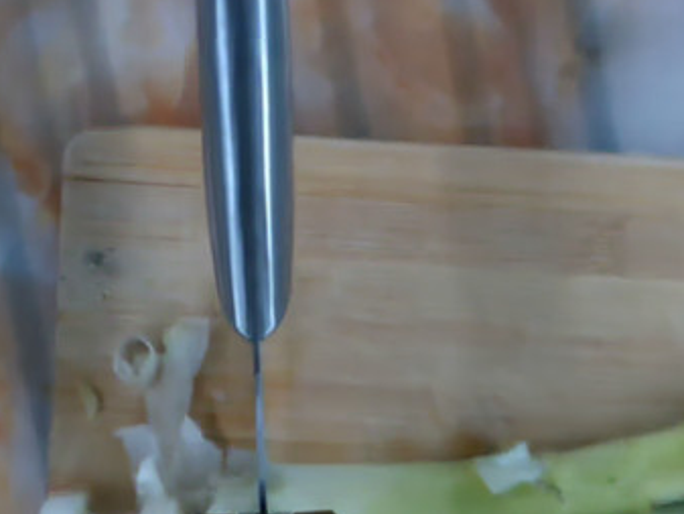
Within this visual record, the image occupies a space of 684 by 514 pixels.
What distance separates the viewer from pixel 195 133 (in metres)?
0.290

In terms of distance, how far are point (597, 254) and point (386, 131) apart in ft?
0.258

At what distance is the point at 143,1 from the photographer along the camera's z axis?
30.2 centimetres

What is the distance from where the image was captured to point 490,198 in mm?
296

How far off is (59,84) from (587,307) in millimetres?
186

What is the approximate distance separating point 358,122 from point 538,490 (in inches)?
5.19

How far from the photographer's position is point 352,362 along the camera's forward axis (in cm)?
29.3

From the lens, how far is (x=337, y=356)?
11.53 inches

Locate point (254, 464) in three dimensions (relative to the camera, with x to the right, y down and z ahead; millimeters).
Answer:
(-28, 66, 289)

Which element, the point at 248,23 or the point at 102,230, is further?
the point at 102,230

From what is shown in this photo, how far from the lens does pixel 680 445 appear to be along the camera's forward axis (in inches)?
11.58

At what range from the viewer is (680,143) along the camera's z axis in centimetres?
31.6

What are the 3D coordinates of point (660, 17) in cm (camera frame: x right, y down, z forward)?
(10.4, -7.8, 31.4)

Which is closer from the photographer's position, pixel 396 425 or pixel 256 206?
pixel 256 206

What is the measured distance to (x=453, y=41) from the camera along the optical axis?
31.0 centimetres

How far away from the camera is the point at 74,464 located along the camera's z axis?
28.6 centimetres

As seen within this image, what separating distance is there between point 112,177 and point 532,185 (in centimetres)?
13.3

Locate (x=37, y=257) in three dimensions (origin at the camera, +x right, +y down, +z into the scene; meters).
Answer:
(-0.102, 0.000, 0.301)

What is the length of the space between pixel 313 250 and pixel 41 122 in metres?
0.100

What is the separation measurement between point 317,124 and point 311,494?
4.75 inches
